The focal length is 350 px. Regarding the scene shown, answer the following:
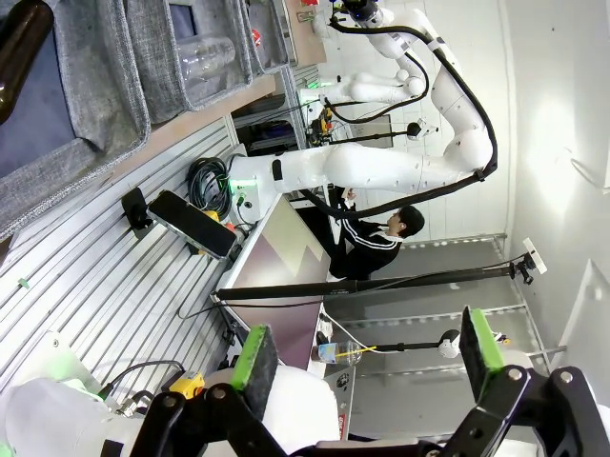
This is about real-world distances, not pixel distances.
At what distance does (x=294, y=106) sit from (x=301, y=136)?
0.593ft

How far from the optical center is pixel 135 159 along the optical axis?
1.391ft

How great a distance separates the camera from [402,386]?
8.828 ft

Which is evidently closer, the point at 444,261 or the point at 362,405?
the point at 362,405

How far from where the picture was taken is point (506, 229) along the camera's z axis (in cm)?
345.8

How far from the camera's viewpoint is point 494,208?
11.185ft

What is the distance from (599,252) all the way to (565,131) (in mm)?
963

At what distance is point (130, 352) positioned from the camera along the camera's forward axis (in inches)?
20.75

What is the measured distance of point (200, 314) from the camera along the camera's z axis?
2.515 ft

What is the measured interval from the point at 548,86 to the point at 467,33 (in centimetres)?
95.7

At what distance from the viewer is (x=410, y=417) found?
96.37 inches

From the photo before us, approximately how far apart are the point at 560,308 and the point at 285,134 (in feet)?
9.12

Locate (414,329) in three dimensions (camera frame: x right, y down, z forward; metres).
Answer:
(1.098, 0.968, 3.264)

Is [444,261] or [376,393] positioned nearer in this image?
[376,393]

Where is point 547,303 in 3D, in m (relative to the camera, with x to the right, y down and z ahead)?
(2.266, 0.650, 2.621)

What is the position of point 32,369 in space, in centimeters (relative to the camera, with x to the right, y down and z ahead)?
(-36.1, 18.1, 32.9)

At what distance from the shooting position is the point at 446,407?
2.42 metres

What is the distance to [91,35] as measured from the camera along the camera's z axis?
28.4 cm

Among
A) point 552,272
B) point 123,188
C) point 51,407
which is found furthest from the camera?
point 552,272

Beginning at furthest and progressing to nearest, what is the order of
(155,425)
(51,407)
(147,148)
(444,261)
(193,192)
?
(444,261) > (193,192) > (147,148) > (51,407) > (155,425)

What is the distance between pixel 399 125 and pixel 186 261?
2.88m

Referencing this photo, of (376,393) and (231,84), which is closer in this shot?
(231,84)

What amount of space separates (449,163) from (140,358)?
79.7 centimetres
